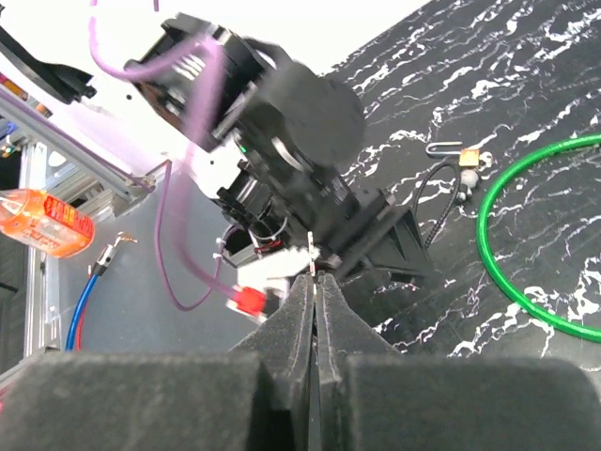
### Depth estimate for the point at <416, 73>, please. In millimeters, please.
Judging by eye, the point at <416, 73> is 706 mm from the camera.

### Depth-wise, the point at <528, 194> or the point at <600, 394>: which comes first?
Looking at the point at <528, 194> and the point at <600, 394>, the camera sits closer to the point at <600, 394>.

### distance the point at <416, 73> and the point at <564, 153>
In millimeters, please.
In the real scene, the point at <416, 73> and the point at <564, 153> are separated by 289 mm, point to point.

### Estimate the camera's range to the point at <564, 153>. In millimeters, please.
The point at <564, 153> has a depth from the camera of 527 mm.

